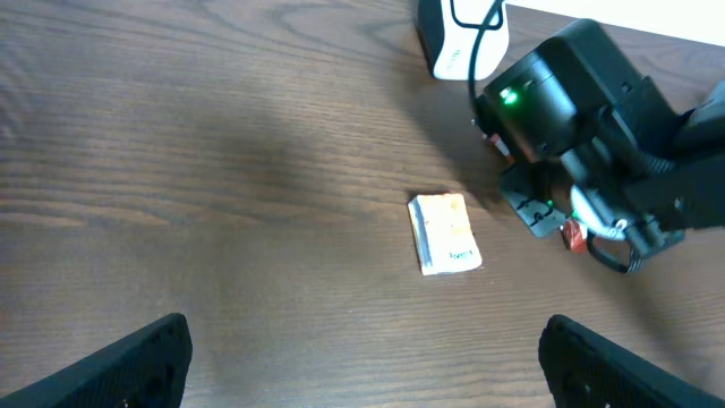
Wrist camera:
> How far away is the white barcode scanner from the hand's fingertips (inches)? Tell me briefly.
The distance separating the white barcode scanner from the fingertips is 15.6 inches.
